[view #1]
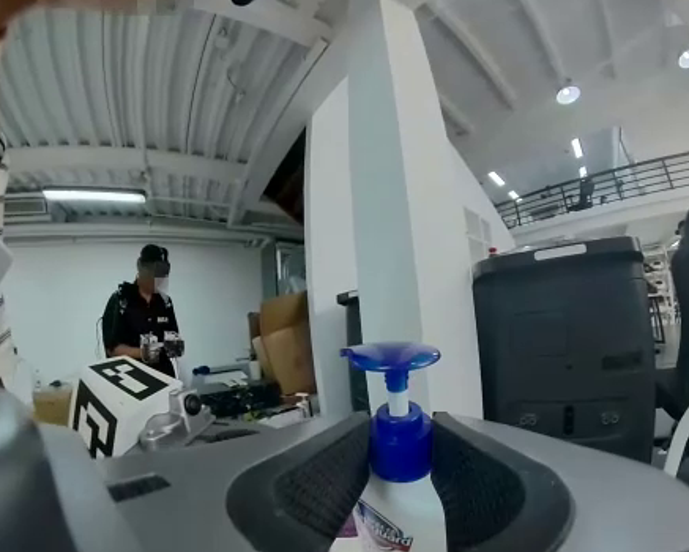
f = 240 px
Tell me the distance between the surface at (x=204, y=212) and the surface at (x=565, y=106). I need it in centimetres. 703
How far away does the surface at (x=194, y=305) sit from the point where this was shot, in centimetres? 334
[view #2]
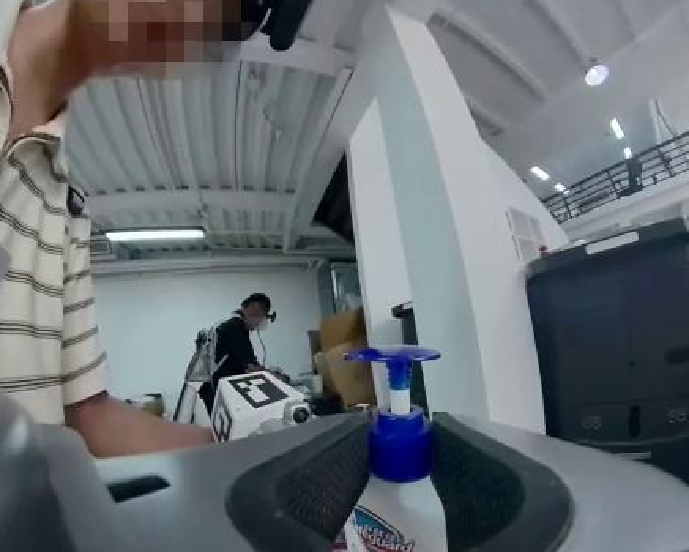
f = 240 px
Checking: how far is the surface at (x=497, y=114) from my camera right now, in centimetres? 380
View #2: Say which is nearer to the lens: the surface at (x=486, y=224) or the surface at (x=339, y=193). surface at (x=486, y=224)
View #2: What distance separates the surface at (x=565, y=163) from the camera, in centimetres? 352
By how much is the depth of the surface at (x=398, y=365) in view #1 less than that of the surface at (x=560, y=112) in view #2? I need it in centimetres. 303
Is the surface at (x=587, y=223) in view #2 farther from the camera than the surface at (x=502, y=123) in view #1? No.
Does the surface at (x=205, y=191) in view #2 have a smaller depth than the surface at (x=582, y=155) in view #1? Yes.
